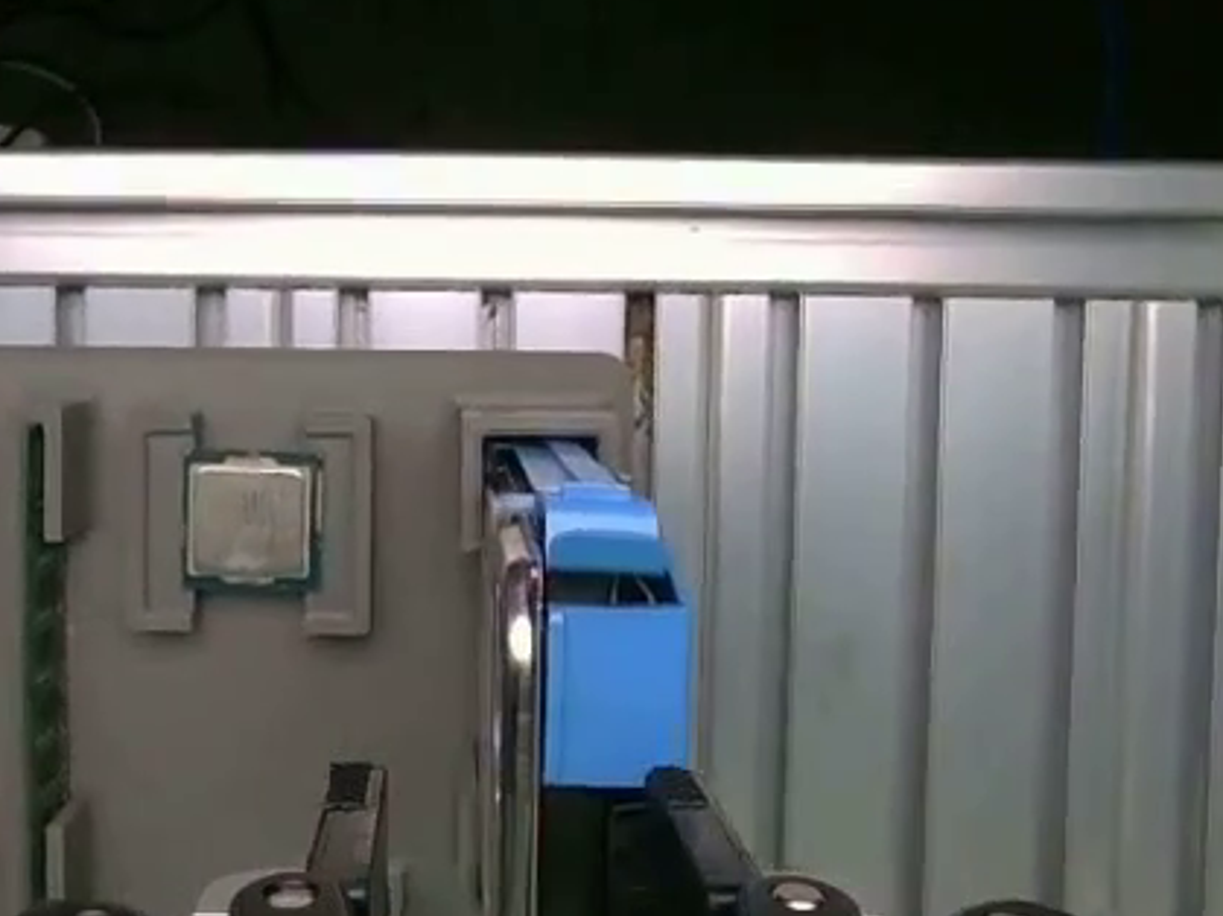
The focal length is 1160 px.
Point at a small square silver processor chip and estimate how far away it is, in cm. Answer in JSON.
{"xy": [249, 503], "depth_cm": 30.4}
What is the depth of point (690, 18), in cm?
113.7
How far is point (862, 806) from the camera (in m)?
0.326
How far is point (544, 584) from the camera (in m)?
0.169
